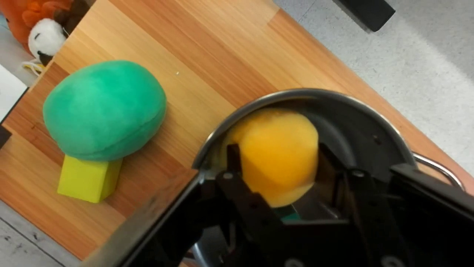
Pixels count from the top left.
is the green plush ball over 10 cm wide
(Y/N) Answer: N
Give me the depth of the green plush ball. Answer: Approx. 14.9 cm
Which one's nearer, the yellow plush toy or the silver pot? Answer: The yellow plush toy
